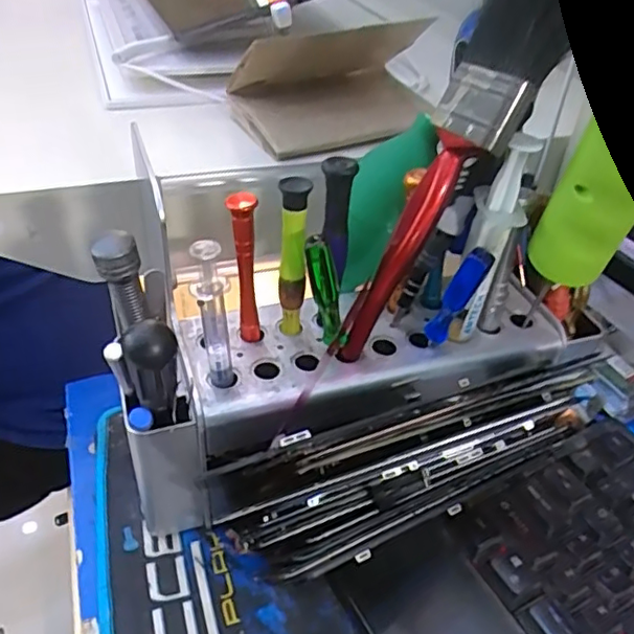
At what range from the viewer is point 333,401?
0.290m

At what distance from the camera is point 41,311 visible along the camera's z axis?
738 mm

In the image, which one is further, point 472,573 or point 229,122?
point 229,122

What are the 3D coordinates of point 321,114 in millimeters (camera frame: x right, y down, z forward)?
(3, -141, 432)

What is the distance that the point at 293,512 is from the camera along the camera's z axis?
0.868 ft

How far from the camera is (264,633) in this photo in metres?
0.287

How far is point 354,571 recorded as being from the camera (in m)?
0.305

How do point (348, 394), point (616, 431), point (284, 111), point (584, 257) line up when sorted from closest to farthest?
point (584, 257) → point (348, 394) → point (616, 431) → point (284, 111)

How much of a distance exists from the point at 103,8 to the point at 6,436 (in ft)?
1.850

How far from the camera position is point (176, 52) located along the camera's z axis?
529 mm

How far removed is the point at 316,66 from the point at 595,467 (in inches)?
12.60

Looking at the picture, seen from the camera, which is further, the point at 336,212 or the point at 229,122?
the point at 229,122

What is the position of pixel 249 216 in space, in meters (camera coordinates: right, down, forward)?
(-0.030, -0.044, 0.274)

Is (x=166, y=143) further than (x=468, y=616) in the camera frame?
Yes

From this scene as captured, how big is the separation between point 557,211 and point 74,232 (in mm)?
282

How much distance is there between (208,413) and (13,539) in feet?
3.626

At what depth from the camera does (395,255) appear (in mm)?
284

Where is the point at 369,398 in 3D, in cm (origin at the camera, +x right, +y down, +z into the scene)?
(2.5, 3.8, 29.4)

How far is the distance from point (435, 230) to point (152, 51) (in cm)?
34.2

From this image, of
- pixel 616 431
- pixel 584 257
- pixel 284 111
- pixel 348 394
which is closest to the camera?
pixel 584 257

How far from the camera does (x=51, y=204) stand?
1.211ft

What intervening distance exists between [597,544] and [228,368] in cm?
19.5

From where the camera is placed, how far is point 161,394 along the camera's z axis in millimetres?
262
